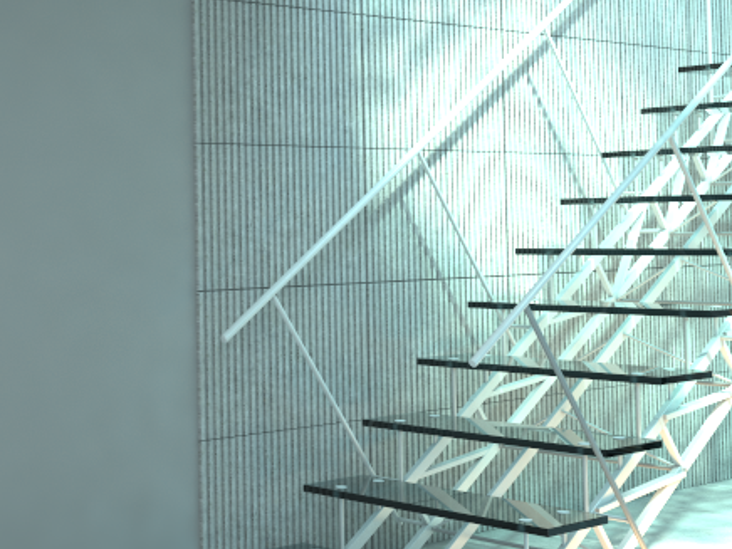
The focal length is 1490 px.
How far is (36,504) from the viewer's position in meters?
3.69

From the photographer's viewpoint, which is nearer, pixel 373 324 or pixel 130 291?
pixel 130 291

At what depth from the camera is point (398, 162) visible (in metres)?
4.46

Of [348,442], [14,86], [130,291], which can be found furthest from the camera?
[348,442]

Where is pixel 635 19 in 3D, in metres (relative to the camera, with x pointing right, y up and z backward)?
(0.97, 0.93, -5.47)

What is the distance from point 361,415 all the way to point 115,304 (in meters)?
0.97

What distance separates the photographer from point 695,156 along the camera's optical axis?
211 inches

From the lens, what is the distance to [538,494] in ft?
16.7

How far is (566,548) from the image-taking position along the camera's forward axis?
3793mm

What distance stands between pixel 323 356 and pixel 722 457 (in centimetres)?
213

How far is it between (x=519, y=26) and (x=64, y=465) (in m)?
2.22

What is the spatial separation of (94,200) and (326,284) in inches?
33.9

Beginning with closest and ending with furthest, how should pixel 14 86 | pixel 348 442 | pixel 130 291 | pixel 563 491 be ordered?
1. pixel 14 86
2. pixel 130 291
3. pixel 348 442
4. pixel 563 491

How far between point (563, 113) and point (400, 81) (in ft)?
2.67

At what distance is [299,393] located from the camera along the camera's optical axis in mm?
4306

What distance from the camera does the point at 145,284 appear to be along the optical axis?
3920 mm

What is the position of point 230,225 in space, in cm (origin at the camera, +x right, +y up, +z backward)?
(-37, 13, -411)

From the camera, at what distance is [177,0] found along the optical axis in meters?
3.98

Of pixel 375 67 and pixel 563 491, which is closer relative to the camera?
pixel 375 67

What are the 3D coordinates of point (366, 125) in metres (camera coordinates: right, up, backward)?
(0.00, 0.45, -4.49)

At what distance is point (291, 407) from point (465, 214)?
0.94m

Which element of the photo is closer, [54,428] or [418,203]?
[54,428]

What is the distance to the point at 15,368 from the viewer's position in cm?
364
